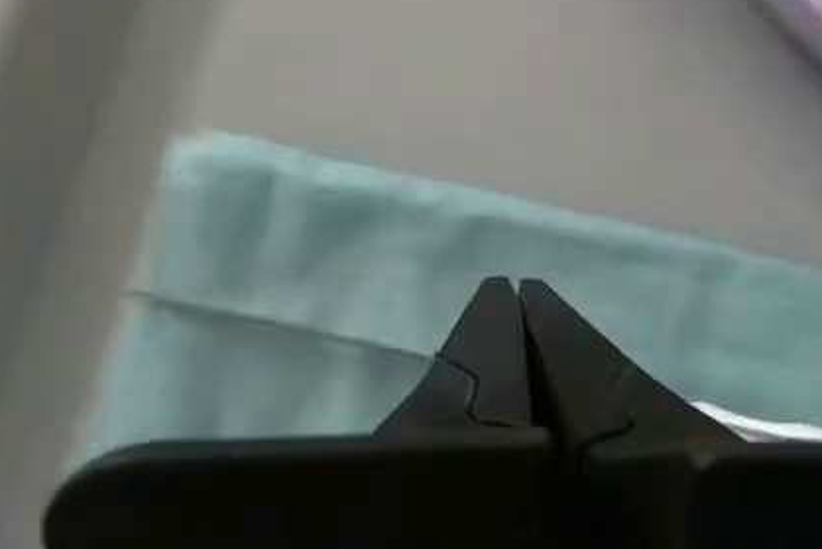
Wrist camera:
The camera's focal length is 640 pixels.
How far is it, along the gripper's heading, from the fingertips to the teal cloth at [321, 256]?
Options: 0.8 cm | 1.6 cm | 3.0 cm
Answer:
3.0 cm
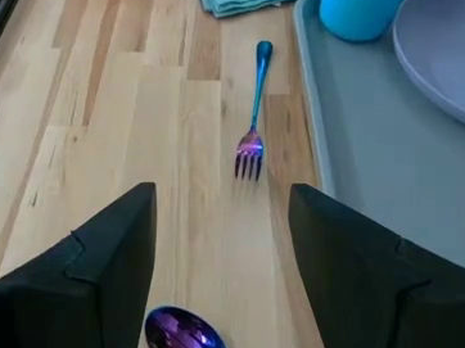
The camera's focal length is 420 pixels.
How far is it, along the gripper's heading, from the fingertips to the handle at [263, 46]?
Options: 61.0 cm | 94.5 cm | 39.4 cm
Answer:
39.4 cm
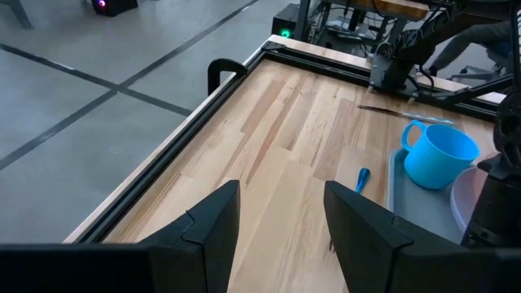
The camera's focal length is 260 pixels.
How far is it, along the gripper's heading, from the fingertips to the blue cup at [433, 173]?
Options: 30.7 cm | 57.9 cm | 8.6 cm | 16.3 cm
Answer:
30.7 cm
